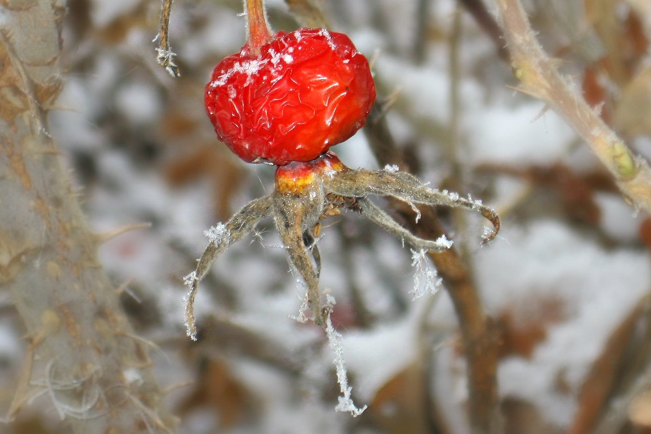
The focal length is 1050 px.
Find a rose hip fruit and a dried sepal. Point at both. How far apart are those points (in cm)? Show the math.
Rose hip fruit: pixel (290, 96), depth: about 13.2 cm
Dried sepal: pixel (405, 191), depth: about 12.9 cm
Gap in the image plane: about 1.9 cm
Depth gap = 13.2 - 12.9 = 0.3 cm
Distance = sqrt(gap in the image plane^2 + depth gap^2) = sqrt(1.9^2 + 0.3^2) = 1.9 cm
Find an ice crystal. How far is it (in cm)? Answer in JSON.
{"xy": [340, 365], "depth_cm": 12.9}
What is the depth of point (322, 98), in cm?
13.1
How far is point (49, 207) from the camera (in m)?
0.159
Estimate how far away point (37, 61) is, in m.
0.148
